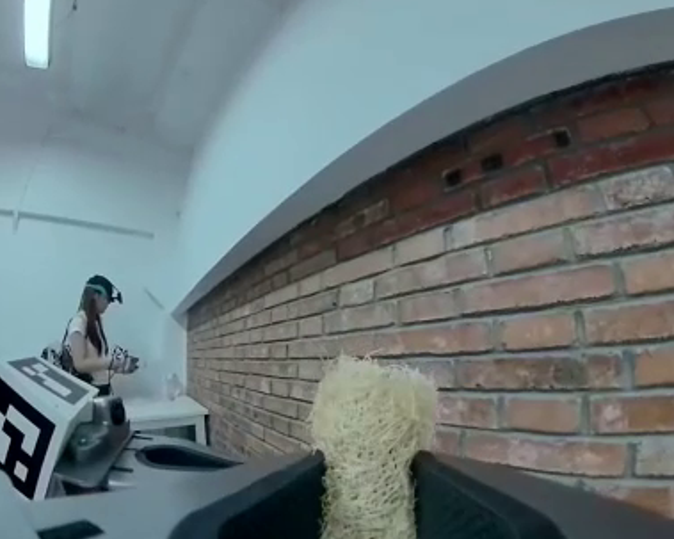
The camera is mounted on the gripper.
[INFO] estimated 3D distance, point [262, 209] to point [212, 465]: 0.69 m.
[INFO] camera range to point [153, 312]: 2.05 m.
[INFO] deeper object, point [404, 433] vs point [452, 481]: Point [404, 433].
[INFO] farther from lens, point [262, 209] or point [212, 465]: Point [262, 209].
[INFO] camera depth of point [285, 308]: 0.86 m.
